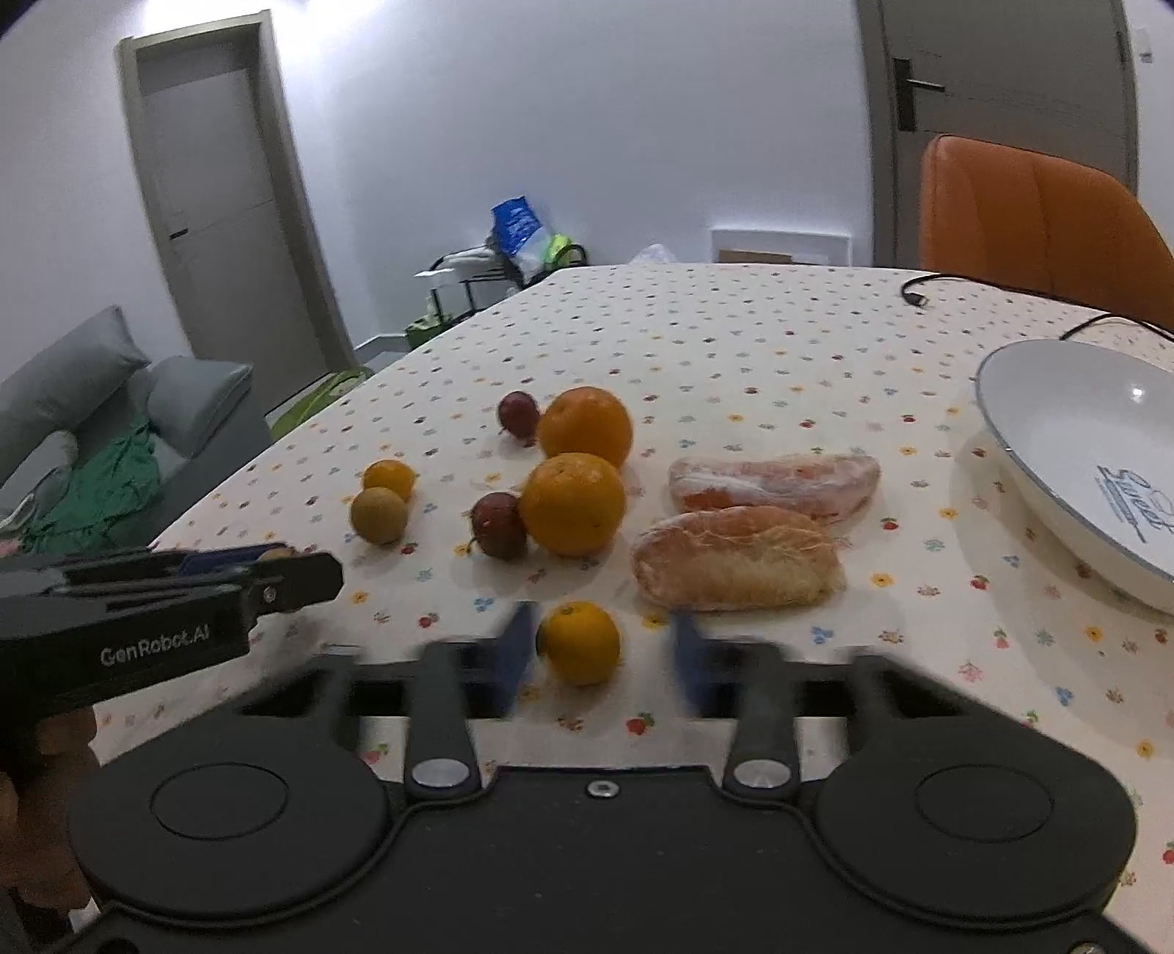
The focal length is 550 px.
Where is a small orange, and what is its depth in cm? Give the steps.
Pixel: (585, 419)
Opposite edges: (540, 417), (632, 431)
Apparent size = √((632 − 540)² + (431 − 417)²) = 93 px
Real size ≈ 4.0 cm
Depth = focal length × real size / apparent size = 550 × 4.0 / 93 = 23.7 cm
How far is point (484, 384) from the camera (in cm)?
35.4
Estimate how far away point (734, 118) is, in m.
1.355
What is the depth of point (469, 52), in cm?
153.4
